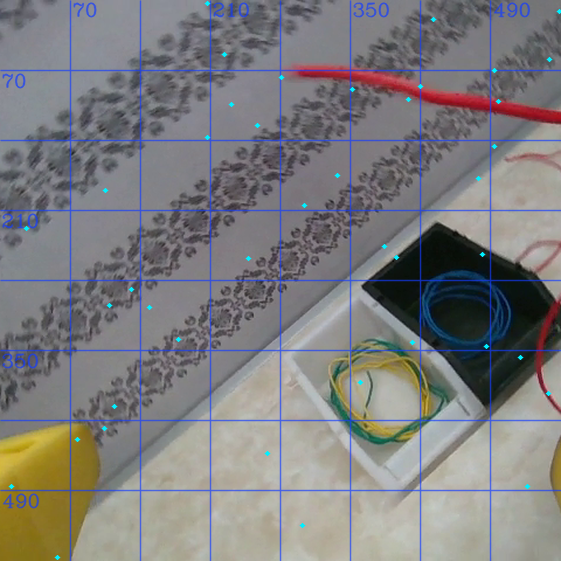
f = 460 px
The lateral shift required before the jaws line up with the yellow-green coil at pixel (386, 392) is 70 mm to the right.
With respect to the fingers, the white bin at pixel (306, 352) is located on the left.
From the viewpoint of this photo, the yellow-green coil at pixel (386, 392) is 517 mm away.
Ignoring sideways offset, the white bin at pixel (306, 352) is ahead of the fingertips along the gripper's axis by 363 mm.
